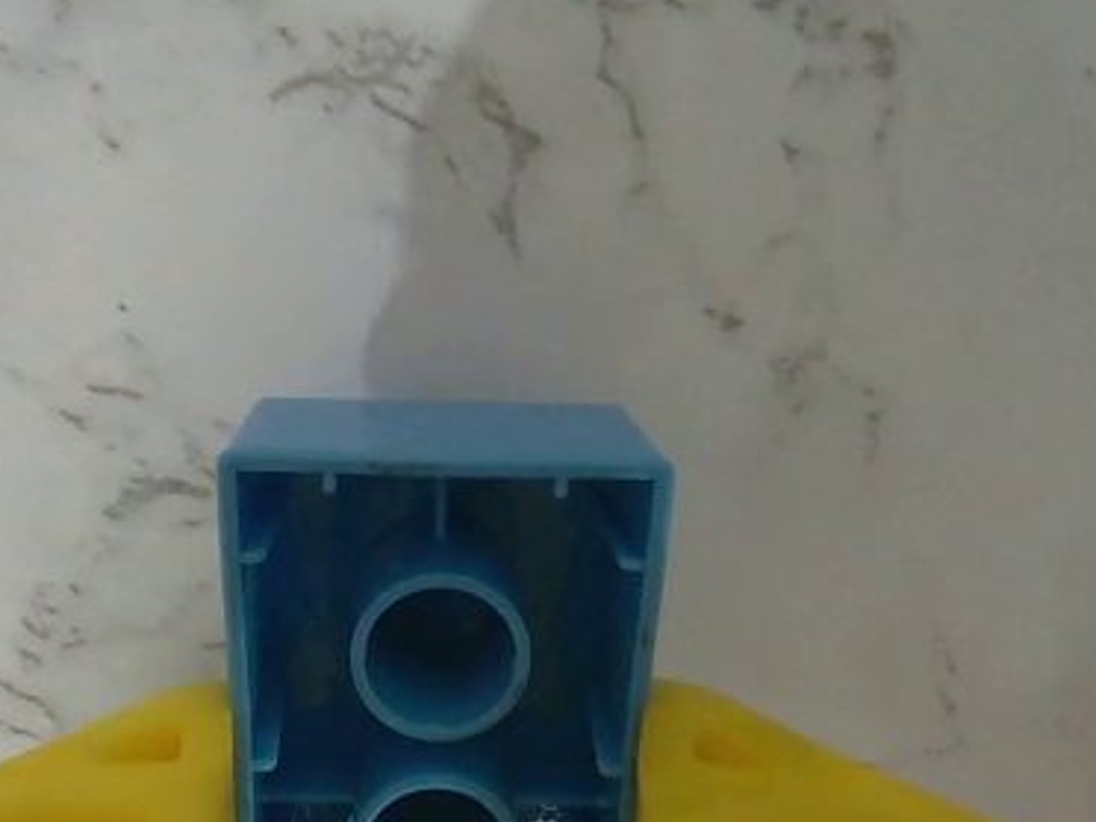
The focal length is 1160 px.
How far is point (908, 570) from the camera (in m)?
0.110
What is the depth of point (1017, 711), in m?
0.113
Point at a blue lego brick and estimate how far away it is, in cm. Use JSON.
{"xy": [443, 567], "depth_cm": 8.5}
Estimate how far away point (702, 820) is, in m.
0.071
